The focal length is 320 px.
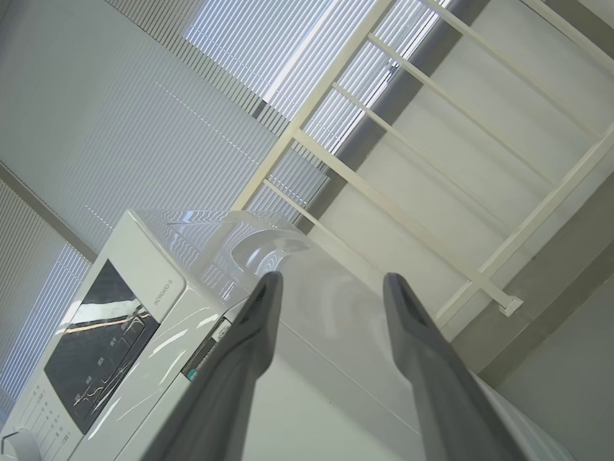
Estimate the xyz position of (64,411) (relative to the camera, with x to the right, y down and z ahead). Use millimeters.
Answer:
(-227, 169, 300)

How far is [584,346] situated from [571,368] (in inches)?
2.78

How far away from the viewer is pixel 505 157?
0.934 metres

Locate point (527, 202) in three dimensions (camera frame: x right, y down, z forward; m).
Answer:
(0.675, -0.085, 0.940)

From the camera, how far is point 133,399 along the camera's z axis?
0.267m

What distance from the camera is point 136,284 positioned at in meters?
0.283

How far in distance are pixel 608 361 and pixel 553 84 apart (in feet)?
2.499

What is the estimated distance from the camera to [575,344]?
82.2 cm

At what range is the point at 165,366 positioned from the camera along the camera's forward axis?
0.260m

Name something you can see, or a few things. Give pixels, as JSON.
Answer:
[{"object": "white railing", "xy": [490, 191]}]

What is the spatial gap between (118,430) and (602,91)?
130.8 centimetres

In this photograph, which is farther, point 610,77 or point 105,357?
point 610,77

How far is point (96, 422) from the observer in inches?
11.11

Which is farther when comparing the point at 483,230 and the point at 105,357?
the point at 483,230

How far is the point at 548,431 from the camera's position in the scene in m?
0.708

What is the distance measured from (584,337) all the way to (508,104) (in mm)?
690

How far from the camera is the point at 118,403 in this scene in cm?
27.3

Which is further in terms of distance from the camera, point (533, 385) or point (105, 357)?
point (533, 385)
